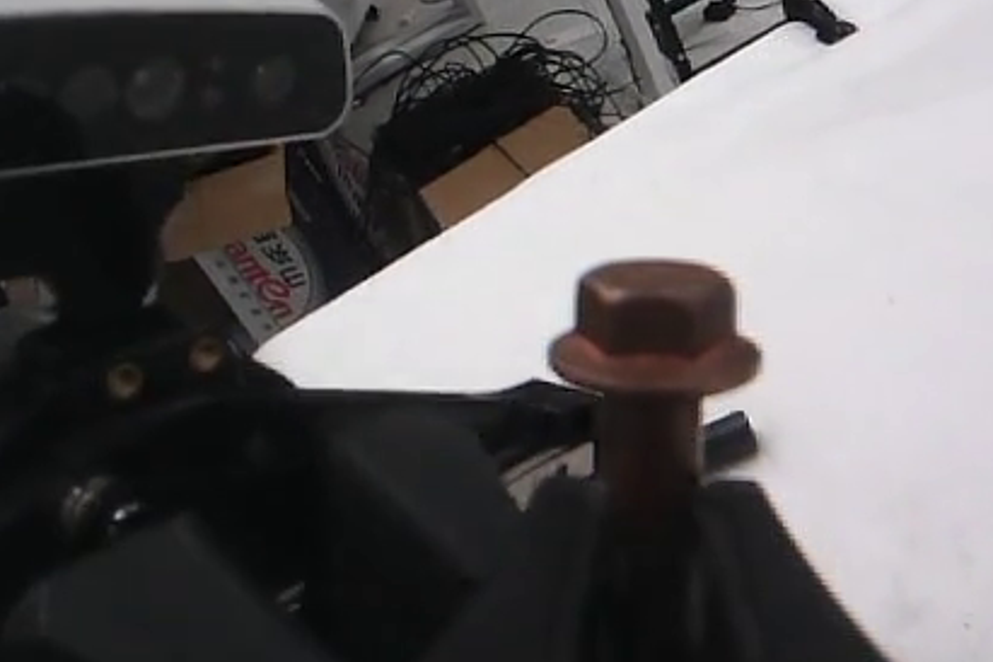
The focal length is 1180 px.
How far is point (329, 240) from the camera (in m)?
2.00
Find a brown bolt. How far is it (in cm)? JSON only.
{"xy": [655, 344], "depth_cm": 10.8}
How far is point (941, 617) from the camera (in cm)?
39.6
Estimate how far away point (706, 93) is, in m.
0.73
